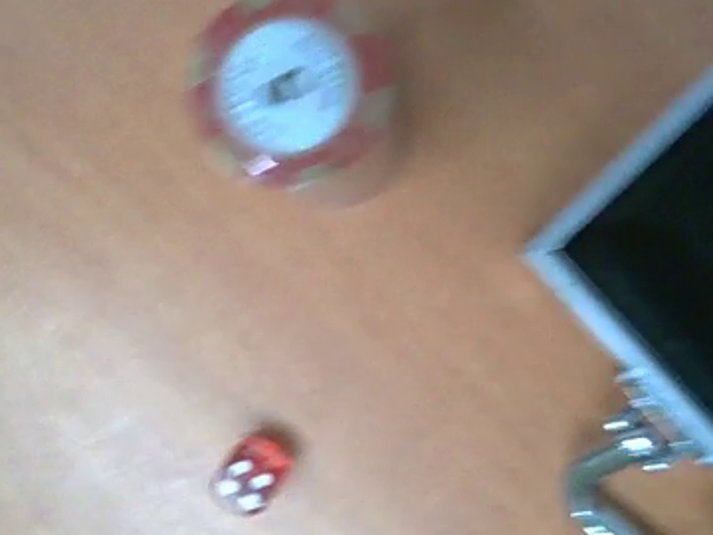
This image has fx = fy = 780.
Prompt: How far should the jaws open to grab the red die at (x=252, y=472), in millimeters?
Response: 16

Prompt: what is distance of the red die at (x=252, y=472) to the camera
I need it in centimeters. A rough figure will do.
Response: 21

